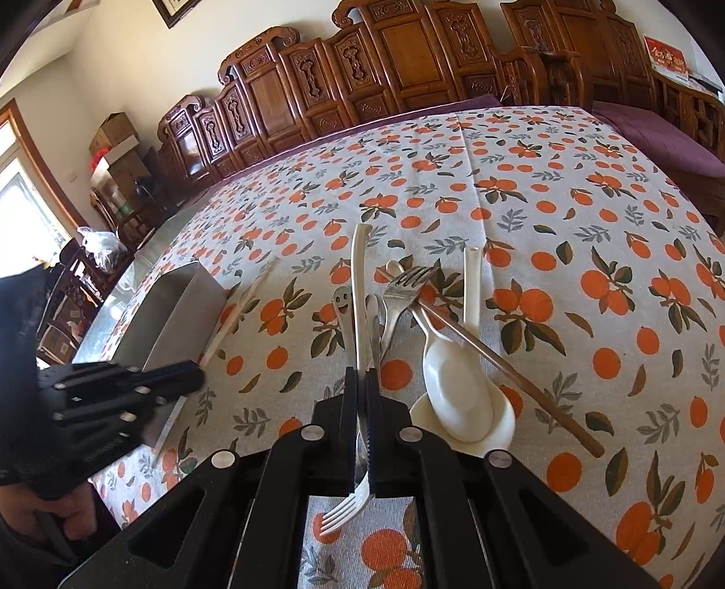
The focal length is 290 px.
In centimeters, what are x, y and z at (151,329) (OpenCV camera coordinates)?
(-28.3, 4.3, 30.5)

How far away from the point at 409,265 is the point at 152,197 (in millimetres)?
2001

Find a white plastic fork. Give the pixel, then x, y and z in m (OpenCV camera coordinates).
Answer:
(359, 291), at (-0.002, -0.001, 0.145)

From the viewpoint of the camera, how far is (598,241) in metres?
0.177

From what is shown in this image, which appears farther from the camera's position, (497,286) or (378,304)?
(378,304)

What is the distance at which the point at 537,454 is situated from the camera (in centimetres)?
11.0

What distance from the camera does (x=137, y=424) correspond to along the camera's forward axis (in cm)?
10.2

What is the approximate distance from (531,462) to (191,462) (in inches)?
9.79

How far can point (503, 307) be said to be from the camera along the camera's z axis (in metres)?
0.178

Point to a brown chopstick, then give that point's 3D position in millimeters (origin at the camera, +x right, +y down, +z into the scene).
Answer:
(511, 380), at (85, 48, 141)

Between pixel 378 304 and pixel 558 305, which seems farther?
pixel 378 304

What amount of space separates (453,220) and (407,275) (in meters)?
0.082

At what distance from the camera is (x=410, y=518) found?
0.113 meters

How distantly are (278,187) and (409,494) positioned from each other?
0.554m

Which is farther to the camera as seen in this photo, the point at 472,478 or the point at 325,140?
the point at 325,140

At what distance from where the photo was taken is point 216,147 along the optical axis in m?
1.383

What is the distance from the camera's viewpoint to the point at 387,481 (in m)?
0.063

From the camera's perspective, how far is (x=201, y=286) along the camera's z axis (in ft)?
0.898

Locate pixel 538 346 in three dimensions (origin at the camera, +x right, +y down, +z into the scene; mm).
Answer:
(109, 31, 150)
